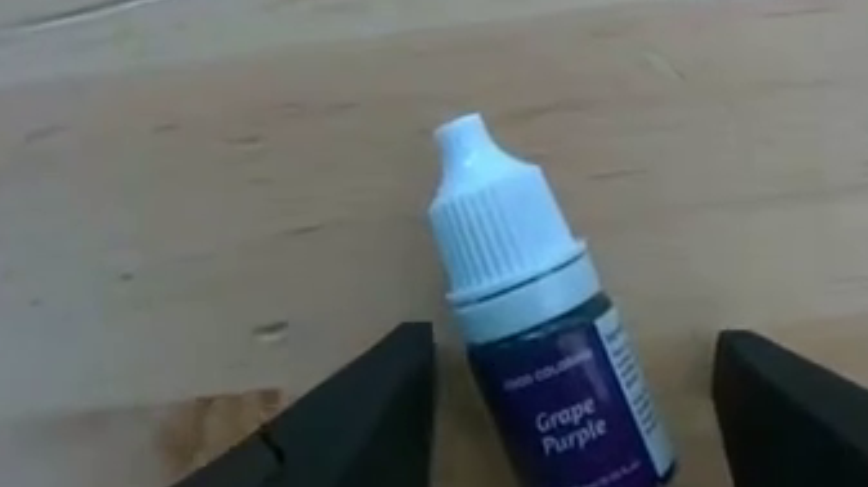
Work out how far the gripper fingertips are from the white cap. In metres, please. Use a full sentence.
The separation between the fingertips and the white cap measures 0.025 m.

Shift the hand to face the Grape Purple food-colouring bottle: how much over and up or down? In metres, please. Use a full sentence.
For a straight-on approach to the Grape Purple food-colouring bottle, shift the end effector 0.005 m left and 0.011 m up.

